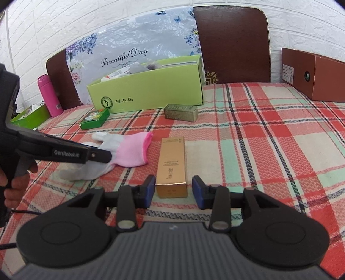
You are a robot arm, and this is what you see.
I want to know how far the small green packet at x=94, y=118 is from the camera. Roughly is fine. Approximately 34 centimetres.
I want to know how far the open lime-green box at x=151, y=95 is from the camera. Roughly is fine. Approximately 34 centimetres.
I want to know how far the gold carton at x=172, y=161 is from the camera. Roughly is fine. Approximately 18 centimetres.
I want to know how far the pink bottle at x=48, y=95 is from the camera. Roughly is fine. Approximately 51 centimetres.
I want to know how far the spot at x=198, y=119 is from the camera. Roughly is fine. Approximately 29 centimetres.
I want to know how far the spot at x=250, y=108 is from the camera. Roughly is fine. Approximately 29 centimetres.
